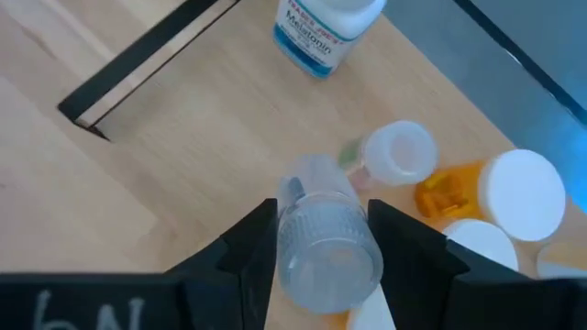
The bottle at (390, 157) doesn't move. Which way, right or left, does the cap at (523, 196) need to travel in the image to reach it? left
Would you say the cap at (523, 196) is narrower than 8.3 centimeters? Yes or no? yes
